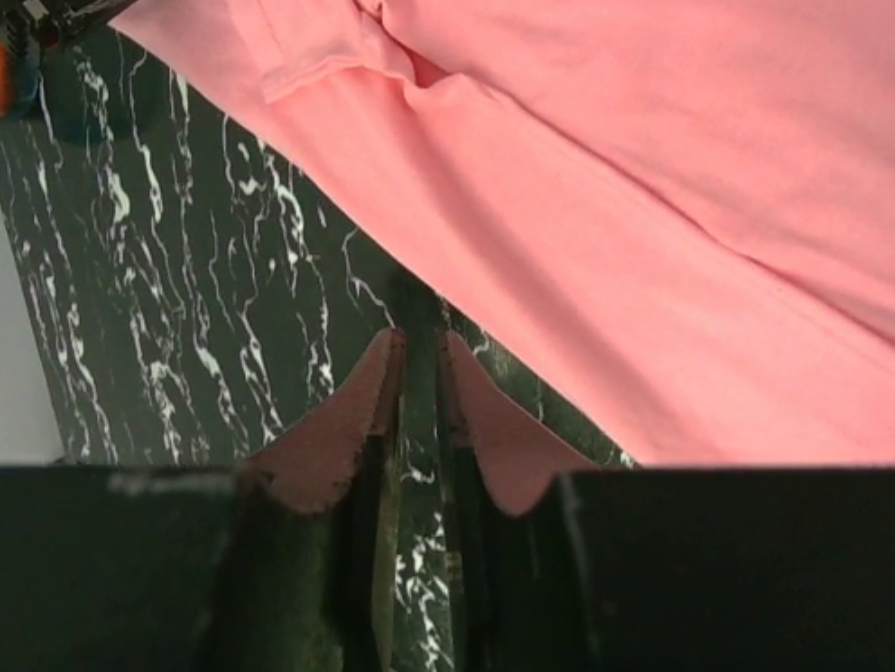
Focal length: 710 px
- how much further does the gripper need to advance to be level with the pink cloth @ <645, 76>
[cm]
- 12.3 cm
- How much left-right adjustment before the fingers are lined up with the pink cloth @ <645, 76>? [cm]
- right by 7.8 cm
